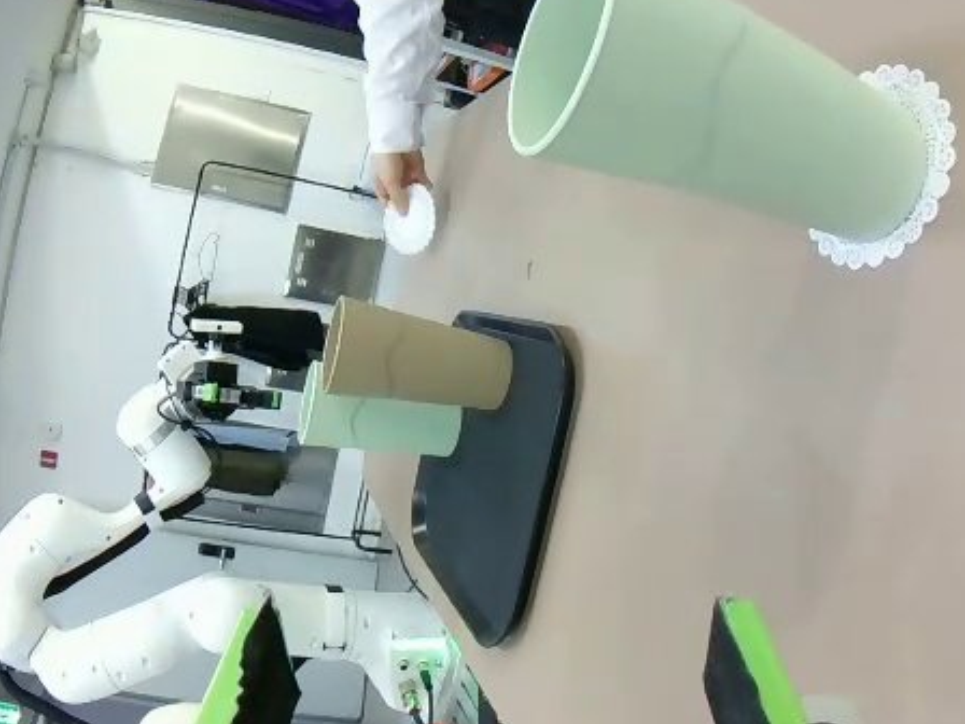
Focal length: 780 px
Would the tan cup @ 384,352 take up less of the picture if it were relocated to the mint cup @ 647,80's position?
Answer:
no
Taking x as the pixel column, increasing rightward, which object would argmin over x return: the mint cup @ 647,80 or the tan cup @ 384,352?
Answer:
the tan cup
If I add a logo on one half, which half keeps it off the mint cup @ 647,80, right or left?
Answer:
left
